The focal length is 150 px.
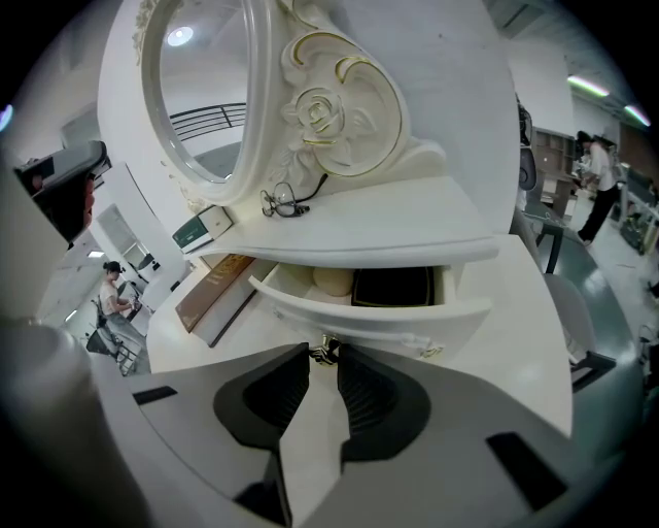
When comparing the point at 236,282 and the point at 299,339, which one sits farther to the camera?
the point at 236,282

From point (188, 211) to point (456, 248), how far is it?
67.6 cm

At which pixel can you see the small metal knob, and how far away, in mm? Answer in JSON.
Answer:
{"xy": [324, 352], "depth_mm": 99}

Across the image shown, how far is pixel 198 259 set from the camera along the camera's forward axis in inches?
15.54

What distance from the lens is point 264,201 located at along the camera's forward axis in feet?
0.88

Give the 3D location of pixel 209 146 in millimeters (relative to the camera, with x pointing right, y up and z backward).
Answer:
(-284, 289, -263)

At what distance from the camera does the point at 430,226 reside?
3.18 inches

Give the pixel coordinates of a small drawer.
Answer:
(412,320)

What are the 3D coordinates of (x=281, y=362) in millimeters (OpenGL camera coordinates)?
(-24, -51, -74)

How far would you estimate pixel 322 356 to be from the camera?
0.10 meters

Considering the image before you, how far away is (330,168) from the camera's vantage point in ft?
0.58

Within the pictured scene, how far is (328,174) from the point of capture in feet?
0.62

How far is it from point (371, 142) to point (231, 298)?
0.28m

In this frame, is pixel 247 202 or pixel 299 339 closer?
pixel 299 339

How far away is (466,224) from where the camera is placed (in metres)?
0.07

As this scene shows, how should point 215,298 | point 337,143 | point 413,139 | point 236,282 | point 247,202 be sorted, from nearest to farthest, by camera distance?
point 413,139 < point 337,143 < point 215,298 < point 236,282 < point 247,202

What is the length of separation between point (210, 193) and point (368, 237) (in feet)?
1.40

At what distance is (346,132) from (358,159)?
0.108 feet

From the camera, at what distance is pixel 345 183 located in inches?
7.50
